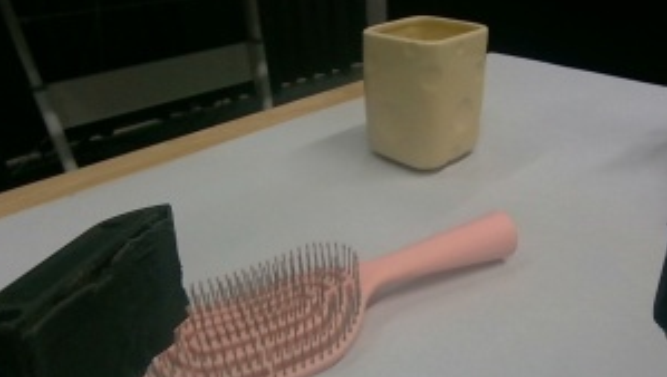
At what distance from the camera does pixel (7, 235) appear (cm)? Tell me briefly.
Pixel (7, 235) appears at a camera distance of 37.6 centimeters.
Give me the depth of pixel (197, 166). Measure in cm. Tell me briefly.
From the lens, pixel (197, 166) is about 45.9 centimeters away.
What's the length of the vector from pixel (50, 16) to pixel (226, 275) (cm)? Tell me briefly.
Between pixel (50, 16) and pixel (226, 275), the distance is 164.8 centimeters.
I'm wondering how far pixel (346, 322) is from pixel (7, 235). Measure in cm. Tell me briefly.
The direct distance between pixel (7, 235) and pixel (346, 322) works out to 27.8 centimeters.
